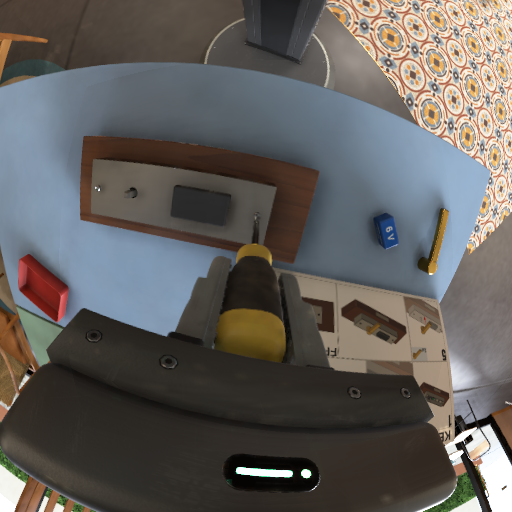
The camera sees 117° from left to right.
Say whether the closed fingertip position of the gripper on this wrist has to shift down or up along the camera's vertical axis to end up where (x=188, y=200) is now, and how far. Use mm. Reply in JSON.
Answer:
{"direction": "up", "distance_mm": 79}

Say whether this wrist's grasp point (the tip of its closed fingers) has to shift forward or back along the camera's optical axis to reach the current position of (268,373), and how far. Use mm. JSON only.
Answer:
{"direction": "back", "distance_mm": 92}

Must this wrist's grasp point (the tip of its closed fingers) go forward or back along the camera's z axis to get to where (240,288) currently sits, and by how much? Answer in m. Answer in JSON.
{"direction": "back", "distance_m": 0.039}

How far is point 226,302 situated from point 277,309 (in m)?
0.022

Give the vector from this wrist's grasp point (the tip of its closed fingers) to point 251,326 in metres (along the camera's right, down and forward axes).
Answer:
(0.001, 0.012, -0.063)

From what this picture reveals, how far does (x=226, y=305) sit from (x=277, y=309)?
0.022 meters

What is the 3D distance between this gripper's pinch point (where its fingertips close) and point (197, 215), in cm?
16.6

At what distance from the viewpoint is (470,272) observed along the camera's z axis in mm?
1339

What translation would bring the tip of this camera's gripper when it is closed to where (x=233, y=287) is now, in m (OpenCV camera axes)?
(-0.008, 0.000, -0.037)

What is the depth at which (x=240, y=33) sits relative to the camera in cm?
68.4

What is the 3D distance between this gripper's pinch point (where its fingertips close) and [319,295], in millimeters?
271

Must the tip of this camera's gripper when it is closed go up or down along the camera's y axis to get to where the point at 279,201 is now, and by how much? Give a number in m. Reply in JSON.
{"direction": "up", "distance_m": 0.088}

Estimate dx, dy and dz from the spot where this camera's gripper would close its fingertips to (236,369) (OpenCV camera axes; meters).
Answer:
(-0.003, 0.014, -0.094)

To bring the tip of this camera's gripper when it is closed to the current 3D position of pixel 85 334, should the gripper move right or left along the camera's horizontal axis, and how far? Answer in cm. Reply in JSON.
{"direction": "left", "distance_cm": 4.1}

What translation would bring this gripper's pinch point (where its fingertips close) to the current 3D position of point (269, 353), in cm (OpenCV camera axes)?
(0.7, 2.2, -6.4)

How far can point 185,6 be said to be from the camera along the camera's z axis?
783 mm

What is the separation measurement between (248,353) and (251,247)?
0.295ft

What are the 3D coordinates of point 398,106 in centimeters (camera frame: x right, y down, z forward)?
(72.9, -76.5, 97.6)

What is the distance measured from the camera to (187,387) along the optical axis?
0.162 ft

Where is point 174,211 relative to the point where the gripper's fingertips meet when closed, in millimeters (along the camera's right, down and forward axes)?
(-96, -68, 136)
